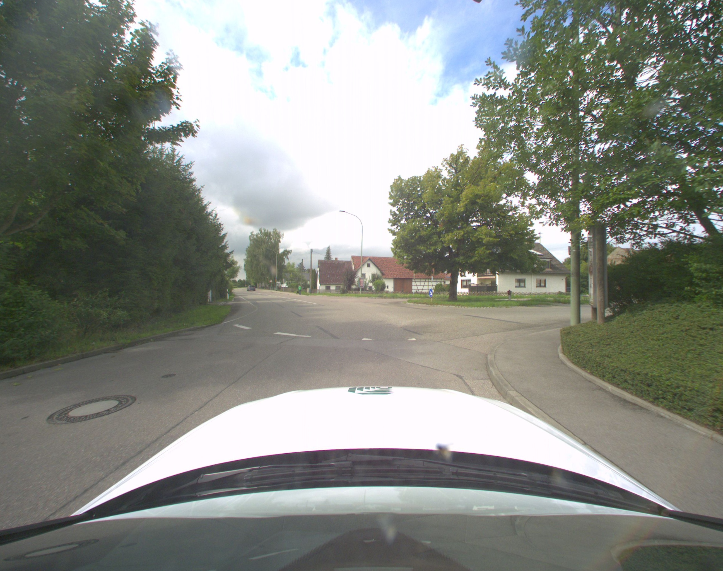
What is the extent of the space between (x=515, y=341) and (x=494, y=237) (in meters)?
14.0

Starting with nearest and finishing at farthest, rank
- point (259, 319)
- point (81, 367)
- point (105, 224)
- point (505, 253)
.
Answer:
1. point (81, 367)
2. point (105, 224)
3. point (259, 319)
4. point (505, 253)

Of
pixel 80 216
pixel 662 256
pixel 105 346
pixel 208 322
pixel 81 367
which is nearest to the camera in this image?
pixel 662 256

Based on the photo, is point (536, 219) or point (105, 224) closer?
point (536, 219)

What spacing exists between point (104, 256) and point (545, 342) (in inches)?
489

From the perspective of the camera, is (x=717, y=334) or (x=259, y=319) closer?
(x=717, y=334)

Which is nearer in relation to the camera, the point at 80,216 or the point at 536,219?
the point at 536,219

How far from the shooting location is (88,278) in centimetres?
840

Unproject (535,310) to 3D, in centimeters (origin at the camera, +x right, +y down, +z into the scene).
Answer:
(915, 141, 1467)

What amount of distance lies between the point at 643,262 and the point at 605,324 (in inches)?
59.6

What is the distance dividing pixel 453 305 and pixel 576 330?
12702 millimetres

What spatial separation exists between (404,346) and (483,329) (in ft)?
11.6

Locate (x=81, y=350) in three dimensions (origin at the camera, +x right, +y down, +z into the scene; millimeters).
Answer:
(-6458, 1493, 6122)

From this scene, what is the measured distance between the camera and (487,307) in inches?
650

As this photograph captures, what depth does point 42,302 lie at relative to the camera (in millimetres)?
5783

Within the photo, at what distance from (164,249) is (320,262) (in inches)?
1921

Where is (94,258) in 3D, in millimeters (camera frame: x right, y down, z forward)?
(-8720, -818, 8661)

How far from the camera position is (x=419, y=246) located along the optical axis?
18.8 m

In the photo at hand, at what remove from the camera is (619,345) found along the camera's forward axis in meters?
3.61

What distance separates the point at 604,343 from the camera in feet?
12.8

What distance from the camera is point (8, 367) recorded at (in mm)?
4896

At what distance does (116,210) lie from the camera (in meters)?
7.24

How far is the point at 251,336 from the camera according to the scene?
8.41 metres
